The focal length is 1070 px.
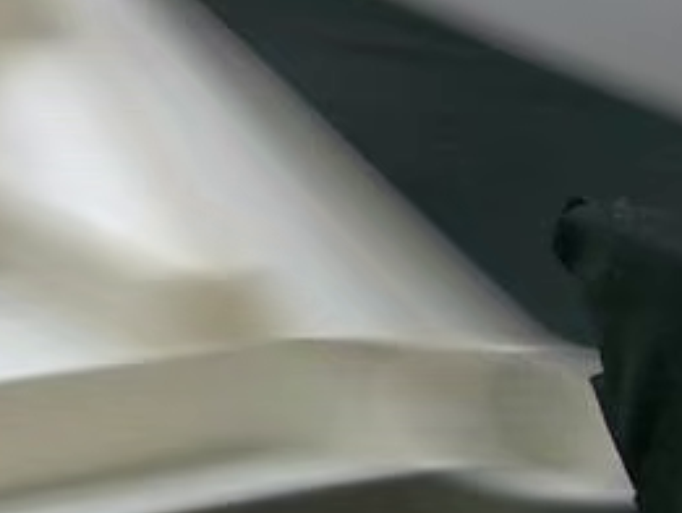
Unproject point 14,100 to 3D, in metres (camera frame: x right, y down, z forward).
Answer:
(-0.127, -0.060, 0.396)

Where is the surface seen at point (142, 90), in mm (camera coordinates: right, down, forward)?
(-74, -62, 386)

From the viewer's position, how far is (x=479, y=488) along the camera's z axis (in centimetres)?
20.9

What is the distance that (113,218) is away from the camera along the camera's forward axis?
31.2 centimetres

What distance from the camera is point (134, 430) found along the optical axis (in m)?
0.209

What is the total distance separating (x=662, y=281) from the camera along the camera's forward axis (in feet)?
0.306

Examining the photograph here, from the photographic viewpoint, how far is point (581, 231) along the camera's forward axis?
0.107 m

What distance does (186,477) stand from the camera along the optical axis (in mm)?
206

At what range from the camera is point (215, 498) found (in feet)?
0.642

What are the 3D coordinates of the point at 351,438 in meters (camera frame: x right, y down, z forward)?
(0.001, 0.036, 0.220)

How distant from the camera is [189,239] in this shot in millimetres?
295

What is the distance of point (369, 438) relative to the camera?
0.722 ft
